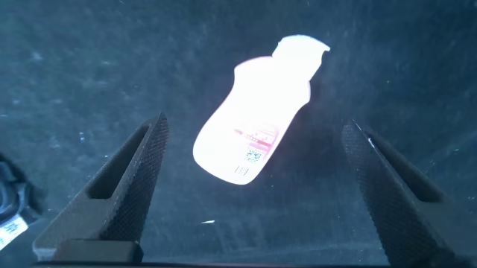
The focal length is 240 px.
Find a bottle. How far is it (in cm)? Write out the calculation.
Location: (242, 132)
Edge pixels: (219, 178), (299, 35)
Apparent span = sqrt((299 - 219)^2 + (178 - 35)^2) = 164 px
Real span ≈ 10.8 cm
Depth = focal length * real span / apparent span = 240 * 10.8 / 164 = 15.8 cm
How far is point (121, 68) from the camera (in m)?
0.18
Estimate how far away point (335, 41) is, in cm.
15.1
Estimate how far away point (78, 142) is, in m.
0.22
